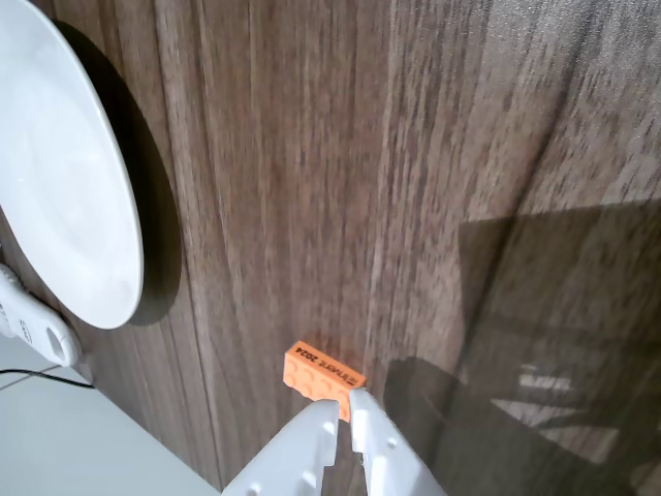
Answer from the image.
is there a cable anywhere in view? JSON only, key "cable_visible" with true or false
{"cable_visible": true}
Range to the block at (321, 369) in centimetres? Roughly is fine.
~15 centimetres
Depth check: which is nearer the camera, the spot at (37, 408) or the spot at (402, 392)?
The spot at (402, 392)
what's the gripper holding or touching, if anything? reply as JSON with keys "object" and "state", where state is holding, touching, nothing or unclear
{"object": "orange toy brick", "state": "unclear"}
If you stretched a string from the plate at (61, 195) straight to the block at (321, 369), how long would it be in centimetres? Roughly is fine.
~22 centimetres
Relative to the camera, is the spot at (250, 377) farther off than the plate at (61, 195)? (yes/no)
No
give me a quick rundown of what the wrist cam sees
A dark wood-grain surface seen from above, with a white plate at the upper left and an orange toy brick near the white gripper fingers at the bottom. Part of a white object and a thin black cable show at the lower left. Dark shadows fall across the right side of the surface.
